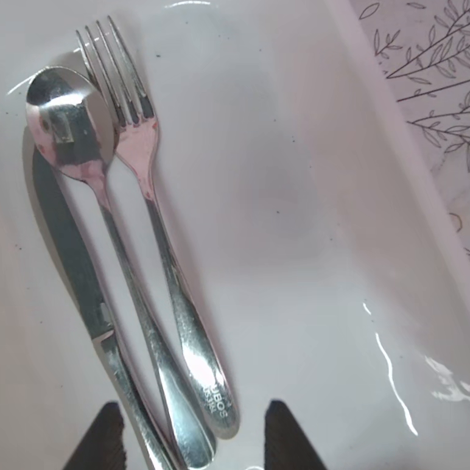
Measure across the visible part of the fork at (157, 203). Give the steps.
Real size ~ 17.1 cm
Endpoints: (97, 21), (234, 434)
Apparent size = sqrt((234 - 97)**2 + (434 - 21)**2) = 435 px
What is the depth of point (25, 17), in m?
0.160
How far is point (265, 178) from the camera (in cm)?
17.0
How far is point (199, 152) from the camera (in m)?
0.175
